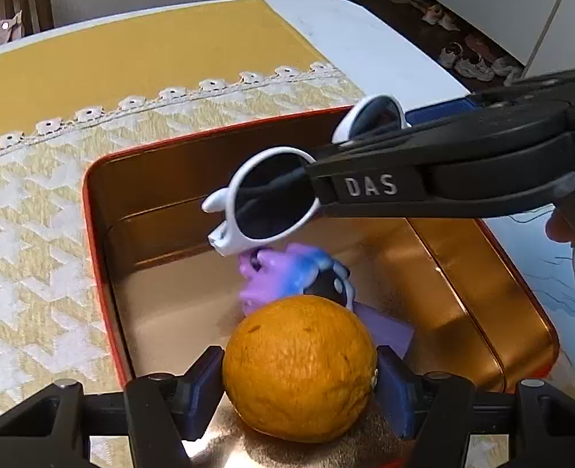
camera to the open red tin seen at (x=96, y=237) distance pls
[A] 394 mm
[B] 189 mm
[B]
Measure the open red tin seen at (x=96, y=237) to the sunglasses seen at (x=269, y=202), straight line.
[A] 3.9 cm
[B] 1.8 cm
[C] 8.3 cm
[C]
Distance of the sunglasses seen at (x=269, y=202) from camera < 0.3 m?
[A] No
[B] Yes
[B]
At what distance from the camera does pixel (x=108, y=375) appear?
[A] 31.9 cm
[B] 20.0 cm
[B]
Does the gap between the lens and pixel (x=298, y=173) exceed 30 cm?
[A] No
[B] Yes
[A]
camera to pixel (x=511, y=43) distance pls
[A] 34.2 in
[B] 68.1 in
[B]
